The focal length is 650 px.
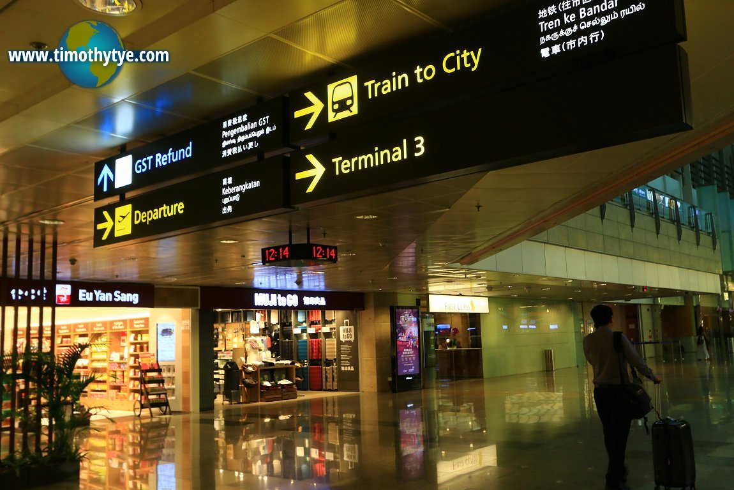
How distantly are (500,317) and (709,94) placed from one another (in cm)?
1944

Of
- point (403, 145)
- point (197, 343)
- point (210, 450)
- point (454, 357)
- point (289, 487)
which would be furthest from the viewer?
point (454, 357)

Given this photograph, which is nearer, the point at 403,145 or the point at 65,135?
the point at 403,145

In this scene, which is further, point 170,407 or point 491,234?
point 170,407

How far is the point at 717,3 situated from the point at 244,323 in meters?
18.6

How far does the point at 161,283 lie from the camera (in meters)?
15.1

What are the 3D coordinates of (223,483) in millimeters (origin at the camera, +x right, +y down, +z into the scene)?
(-1490, 2465, 6738)

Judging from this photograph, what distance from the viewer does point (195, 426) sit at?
40.6 feet

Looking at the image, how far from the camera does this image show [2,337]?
8.20 m

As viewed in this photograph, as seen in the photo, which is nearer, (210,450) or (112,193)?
(112,193)

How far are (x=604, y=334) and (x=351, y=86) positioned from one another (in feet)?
10.9

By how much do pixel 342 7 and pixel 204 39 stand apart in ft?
2.86

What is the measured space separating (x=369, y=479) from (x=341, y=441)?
9.05 feet

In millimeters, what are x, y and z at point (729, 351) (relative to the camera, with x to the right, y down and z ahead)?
(15173, 4465, 27266)

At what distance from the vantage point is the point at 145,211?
17.3 feet

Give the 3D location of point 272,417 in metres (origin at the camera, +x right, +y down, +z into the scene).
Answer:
(-1.91, 3.48, 13.15)

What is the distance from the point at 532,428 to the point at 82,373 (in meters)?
13.8

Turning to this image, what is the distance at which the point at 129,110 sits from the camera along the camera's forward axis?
4.79 meters

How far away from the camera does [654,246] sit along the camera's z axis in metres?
22.0

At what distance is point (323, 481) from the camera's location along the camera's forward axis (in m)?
6.59

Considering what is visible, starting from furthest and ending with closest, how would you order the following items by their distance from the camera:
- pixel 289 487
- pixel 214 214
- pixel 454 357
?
pixel 454 357 → pixel 289 487 → pixel 214 214

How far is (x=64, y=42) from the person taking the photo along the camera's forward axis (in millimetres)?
3791

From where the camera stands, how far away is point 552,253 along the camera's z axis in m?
16.5
